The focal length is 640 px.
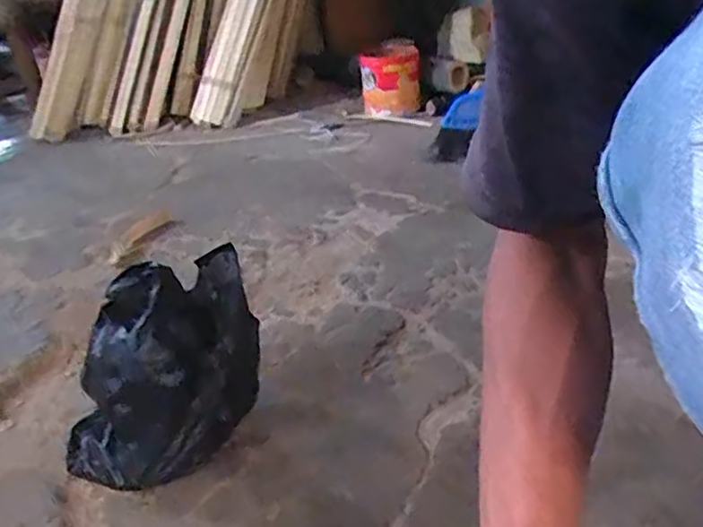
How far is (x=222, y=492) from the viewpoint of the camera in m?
0.573

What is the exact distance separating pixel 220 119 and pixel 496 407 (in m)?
1.455

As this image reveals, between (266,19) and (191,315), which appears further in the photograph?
(266,19)

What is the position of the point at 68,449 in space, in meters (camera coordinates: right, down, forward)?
(-0.281, 0.185, 0.636)

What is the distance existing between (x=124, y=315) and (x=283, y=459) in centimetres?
20.0

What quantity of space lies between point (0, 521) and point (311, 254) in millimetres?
579

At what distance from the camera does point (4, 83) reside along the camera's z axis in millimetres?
2110

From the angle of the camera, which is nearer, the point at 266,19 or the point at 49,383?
the point at 49,383

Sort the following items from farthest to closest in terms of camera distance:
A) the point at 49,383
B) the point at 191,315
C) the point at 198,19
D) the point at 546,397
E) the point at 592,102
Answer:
the point at 198,19
the point at 49,383
the point at 191,315
the point at 546,397
the point at 592,102

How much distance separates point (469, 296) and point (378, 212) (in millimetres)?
328

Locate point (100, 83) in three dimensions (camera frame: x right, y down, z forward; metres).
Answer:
(-0.687, -0.493, 1.755)

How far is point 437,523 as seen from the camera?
1.707 feet

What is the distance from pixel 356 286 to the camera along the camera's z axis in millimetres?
896

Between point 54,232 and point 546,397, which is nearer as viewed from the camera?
point 546,397

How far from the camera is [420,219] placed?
1064mm

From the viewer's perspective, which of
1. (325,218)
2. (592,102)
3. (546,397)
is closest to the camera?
(592,102)

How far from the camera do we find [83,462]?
62.2cm

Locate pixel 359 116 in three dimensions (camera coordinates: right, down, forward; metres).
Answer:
(0.019, -0.373, 1.631)

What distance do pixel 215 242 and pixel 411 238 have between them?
0.349 meters

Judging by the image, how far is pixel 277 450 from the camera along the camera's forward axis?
2.035 feet

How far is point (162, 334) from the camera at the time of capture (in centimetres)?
55.9

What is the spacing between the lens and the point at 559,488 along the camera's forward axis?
0.328 meters

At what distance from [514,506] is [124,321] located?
382mm
